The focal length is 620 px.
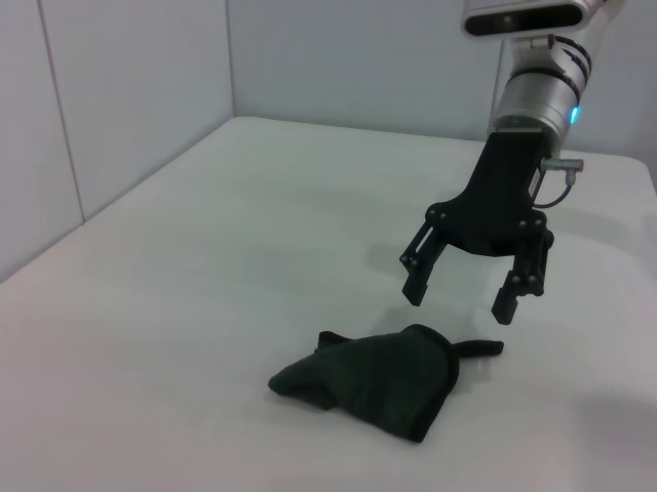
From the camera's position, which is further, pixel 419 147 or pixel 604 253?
pixel 419 147

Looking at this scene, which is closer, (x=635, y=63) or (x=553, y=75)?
(x=553, y=75)

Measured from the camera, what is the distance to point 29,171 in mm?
580

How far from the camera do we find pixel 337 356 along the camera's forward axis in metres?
0.452

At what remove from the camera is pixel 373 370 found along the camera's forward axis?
1.452 ft

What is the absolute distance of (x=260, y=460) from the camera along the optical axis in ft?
1.326

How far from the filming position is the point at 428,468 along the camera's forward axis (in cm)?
40.2

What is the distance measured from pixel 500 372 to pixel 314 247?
0.768ft

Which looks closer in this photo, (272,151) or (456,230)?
(456,230)

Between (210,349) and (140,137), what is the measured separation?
34.5cm

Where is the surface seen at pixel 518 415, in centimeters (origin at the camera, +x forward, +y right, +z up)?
(44.4, 13.9, -11.8)

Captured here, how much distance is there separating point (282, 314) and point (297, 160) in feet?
1.129

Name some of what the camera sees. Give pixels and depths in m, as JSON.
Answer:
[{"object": "rag", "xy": [375, 379], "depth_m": 0.440}]

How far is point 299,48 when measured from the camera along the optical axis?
35.30 inches

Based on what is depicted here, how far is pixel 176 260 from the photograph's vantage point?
60.9 centimetres

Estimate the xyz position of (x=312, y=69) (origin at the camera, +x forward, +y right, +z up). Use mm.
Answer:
(907, -14, 261)

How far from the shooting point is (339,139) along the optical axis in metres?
0.903

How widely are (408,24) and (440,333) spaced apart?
49.3 cm
